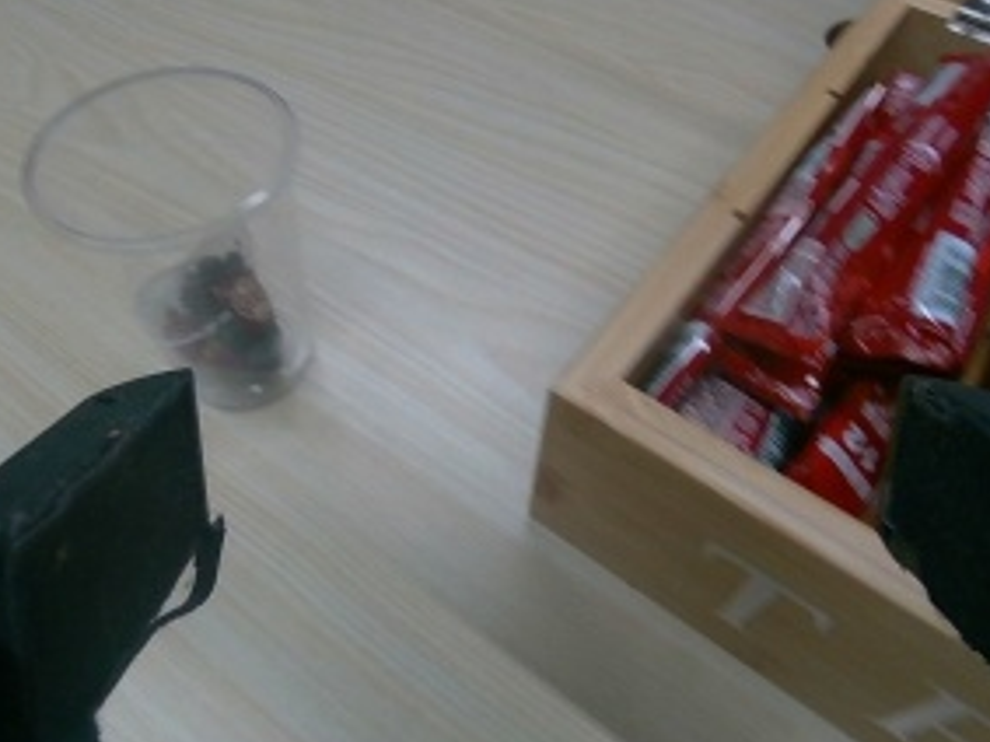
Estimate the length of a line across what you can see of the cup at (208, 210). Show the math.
Real size: about 8.9 cm
Edge pixels: (100, 89), (307, 322)
Size in the image = sqrt((307 - 100)^2 + (322 - 89)^2) = 312 px
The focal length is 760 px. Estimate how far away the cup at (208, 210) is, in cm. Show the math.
Distance from the camera = focal length * real size / size in the image = 760 * 8.9 / 312 = 21.7 cm
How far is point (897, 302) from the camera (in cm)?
19.8
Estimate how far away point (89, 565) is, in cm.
6.6
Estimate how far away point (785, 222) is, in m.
0.21
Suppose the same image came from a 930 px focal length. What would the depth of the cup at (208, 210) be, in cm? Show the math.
Distance from the camera = focal length * real size / size in the image = 930 * 8.9 / 312 = 26.5 cm
